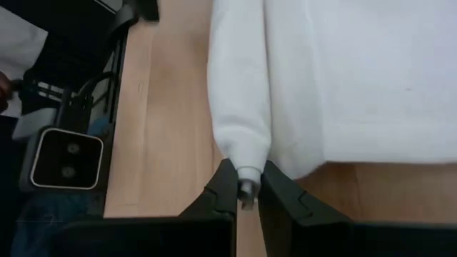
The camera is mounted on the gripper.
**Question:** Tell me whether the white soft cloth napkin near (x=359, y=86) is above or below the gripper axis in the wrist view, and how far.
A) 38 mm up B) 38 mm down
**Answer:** A) 38 mm up

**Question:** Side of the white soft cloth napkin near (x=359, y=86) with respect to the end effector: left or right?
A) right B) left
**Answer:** A) right

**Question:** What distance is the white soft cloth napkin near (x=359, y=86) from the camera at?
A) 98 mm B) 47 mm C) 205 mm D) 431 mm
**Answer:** A) 98 mm

